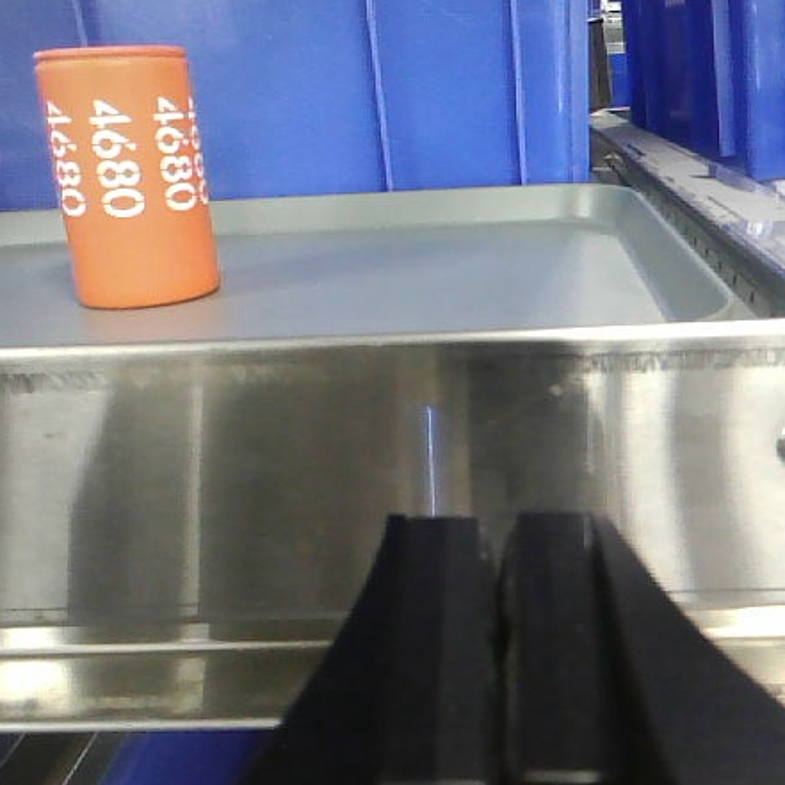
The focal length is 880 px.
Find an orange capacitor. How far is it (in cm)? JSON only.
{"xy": [125, 178], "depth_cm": 27.8}
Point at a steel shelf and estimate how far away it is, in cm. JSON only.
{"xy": [488, 453], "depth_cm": 20.2}
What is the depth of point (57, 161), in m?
0.280
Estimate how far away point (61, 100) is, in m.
0.272
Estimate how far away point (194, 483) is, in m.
0.195
